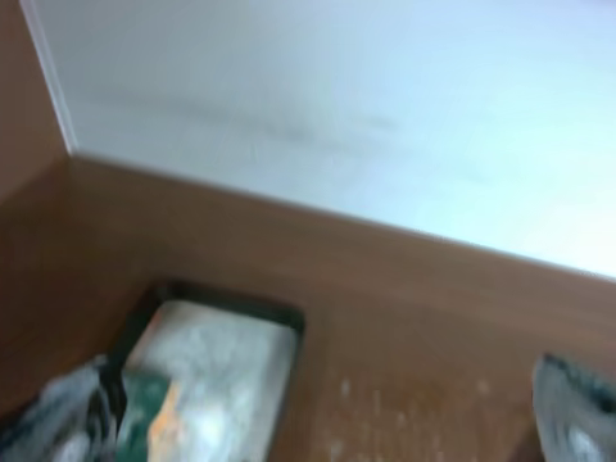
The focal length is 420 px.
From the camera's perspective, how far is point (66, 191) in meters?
0.670

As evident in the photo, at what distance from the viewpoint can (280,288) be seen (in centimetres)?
55.1

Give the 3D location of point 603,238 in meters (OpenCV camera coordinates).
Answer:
(0.432, 0.010, 0.580)

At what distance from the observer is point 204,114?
0.626 m

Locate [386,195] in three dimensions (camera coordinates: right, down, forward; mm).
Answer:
(121, -54, 632)

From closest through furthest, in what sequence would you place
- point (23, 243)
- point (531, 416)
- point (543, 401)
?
1. point (543, 401)
2. point (531, 416)
3. point (23, 243)

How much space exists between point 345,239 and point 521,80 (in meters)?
0.315

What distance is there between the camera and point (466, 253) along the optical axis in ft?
2.059

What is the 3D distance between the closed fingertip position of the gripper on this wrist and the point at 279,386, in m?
0.371

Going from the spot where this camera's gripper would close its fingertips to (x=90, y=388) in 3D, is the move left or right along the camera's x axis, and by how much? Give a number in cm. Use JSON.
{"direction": "left", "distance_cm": 4.7}

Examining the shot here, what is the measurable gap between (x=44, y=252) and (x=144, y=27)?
329 millimetres

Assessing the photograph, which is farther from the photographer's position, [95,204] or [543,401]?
[95,204]

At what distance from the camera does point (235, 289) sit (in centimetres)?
54.4

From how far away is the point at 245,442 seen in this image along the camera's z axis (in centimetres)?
39.7

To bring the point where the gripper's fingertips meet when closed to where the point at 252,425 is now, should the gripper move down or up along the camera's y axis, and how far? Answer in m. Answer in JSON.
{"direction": "down", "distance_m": 0.156}

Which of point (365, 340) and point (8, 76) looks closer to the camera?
point (365, 340)

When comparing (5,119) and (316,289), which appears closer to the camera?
(316,289)

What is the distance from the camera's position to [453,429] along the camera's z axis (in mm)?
421

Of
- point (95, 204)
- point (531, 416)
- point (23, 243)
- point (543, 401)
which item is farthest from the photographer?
point (95, 204)

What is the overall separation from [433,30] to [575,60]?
0.165 meters

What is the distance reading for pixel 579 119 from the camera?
490 mm

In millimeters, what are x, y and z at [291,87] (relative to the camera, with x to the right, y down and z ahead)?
(-21, -193, 565)

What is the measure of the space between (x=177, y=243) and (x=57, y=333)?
18.3 cm

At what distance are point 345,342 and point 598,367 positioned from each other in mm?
313

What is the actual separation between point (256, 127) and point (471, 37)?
312mm

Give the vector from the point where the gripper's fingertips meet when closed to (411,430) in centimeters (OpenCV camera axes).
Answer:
(10.1, 17.0, 32.2)

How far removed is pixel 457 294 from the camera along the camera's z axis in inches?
22.20
